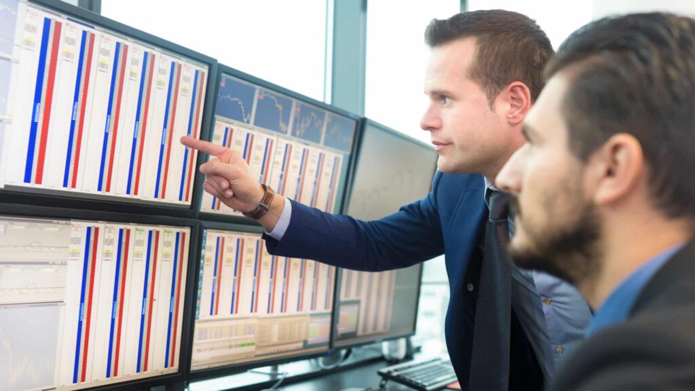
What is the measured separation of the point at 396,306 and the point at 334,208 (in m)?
0.51

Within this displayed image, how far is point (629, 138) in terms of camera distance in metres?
0.55

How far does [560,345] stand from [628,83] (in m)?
0.80

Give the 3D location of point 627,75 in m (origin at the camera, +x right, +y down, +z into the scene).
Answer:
(0.29, -0.13, 0.56)

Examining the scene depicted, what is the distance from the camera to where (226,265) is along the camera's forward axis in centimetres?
127

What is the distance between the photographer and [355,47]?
87.3 inches

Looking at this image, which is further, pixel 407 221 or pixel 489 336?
pixel 407 221

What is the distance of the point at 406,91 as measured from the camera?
281cm

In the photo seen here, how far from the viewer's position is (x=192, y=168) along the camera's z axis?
3.86 feet

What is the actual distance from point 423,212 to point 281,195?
17.5 inches

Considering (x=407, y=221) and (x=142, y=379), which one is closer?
(x=142, y=379)

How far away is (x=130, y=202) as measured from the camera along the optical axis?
106cm

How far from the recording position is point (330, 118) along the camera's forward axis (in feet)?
5.01

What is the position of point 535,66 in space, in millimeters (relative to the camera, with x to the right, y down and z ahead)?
(454, -313, 1288)

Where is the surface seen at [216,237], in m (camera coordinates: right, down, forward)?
(-0.30, 0.10, 1.24)

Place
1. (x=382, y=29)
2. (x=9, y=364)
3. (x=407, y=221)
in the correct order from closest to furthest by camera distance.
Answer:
1. (x=9, y=364)
2. (x=407, y=221)
3. (x=382, y=29)

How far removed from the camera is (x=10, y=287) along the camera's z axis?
91cm

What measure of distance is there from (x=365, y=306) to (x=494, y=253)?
2.03 ft

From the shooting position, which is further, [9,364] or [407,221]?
[407,221]

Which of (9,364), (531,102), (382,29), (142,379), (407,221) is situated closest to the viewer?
(9,364)

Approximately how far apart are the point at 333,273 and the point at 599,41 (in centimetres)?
111

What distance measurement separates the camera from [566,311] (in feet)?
3.92

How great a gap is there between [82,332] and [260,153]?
1.88 ft
